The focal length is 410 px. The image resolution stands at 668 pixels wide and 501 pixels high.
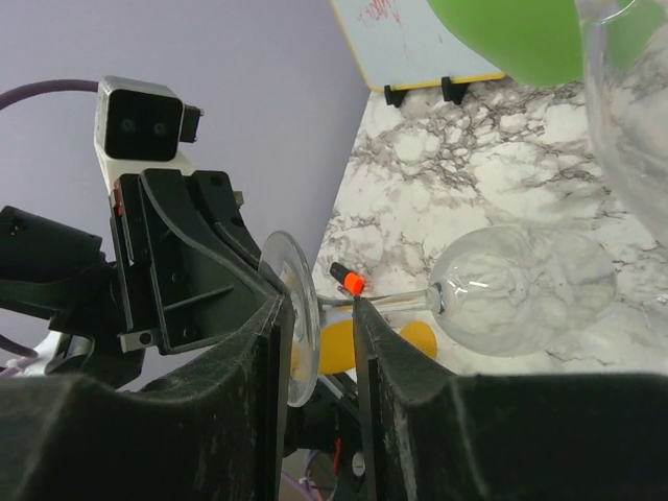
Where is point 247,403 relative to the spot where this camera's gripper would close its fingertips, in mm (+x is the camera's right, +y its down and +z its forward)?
(-11, 9, -73)

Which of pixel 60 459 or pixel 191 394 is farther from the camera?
pixel 191 394

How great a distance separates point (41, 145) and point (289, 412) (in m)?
0.55

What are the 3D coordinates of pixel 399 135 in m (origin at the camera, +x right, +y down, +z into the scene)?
(0.099, -0.189, 0.653)

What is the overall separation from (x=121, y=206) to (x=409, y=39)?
0.47m

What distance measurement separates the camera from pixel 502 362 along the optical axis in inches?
14.97

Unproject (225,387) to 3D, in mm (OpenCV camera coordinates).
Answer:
(-19, 23, 69)

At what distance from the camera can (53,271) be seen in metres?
0.25

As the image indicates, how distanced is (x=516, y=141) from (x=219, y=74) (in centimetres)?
52.0

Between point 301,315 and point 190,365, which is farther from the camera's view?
point 301,315

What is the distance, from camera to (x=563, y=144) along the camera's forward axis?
15.20 inches

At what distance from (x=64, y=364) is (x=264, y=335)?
0.30 metres

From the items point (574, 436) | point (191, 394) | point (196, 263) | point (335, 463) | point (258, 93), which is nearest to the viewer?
point (574, 436)

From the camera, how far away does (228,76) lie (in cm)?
71.6

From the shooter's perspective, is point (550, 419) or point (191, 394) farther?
point (191, 394)

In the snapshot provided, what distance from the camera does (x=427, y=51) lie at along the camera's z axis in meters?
0.53

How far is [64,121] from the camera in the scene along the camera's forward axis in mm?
624

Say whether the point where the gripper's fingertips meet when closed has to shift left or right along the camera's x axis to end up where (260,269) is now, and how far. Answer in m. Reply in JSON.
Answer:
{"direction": "left", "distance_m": 0.028}

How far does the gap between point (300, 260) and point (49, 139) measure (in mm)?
657

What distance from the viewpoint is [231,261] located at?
7.44 inches

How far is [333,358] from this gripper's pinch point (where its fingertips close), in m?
0.26

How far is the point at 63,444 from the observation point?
3.2 cm

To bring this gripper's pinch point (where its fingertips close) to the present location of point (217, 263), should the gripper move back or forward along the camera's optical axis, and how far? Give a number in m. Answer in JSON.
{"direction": "forward", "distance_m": 0.048}

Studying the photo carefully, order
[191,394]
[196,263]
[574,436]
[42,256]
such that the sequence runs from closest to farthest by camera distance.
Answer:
1. [574,436]
2. [191,394]
3. [196,263]
4. [42,256]

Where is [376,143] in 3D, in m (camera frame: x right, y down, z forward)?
(0.068, -0.192, 0.713)

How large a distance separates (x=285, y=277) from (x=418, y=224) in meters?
0.40

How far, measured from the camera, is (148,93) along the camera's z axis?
227mm
